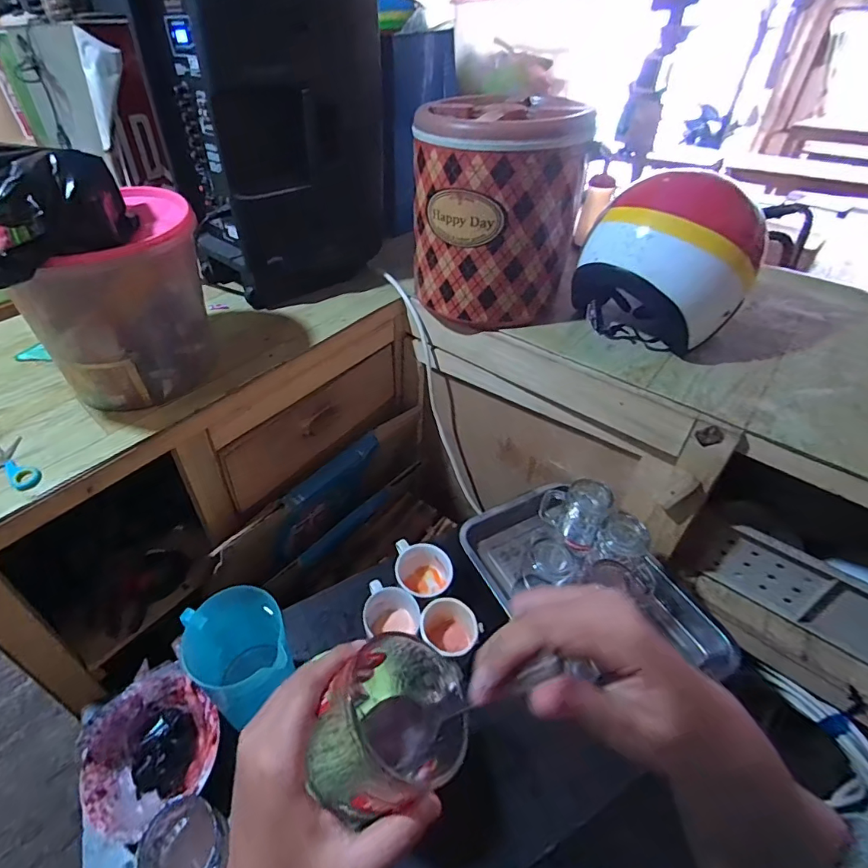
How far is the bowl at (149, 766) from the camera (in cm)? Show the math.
Opposite edges: (135, 679), (135, 845)
Actual size ≈ 20.3 cm
Size in pixels = 845 - 679 = 166 px
Focal length ≈ 470 px
Distance from the camera = focal length · actual size / size in pixels = 470 · 20.3 / 166 = 57.5 cm
